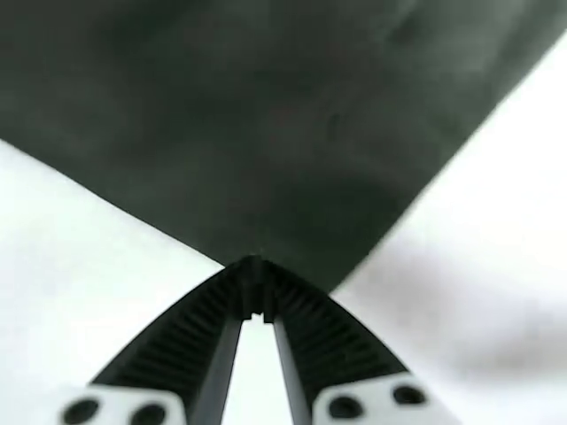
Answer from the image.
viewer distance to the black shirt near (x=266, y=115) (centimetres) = 14.9
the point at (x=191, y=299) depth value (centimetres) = 10.7
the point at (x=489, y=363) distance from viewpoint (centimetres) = 20.1
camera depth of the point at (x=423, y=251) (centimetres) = 17.5
